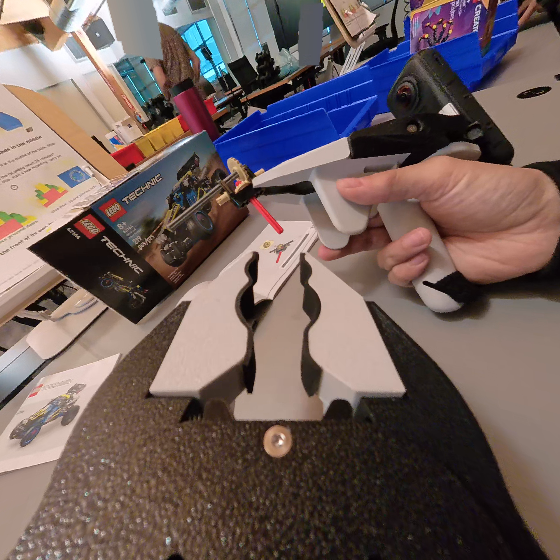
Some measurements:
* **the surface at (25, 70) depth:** 183.2 inches
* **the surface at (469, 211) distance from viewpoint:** 5.4 inches
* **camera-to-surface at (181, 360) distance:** 2.8 inches
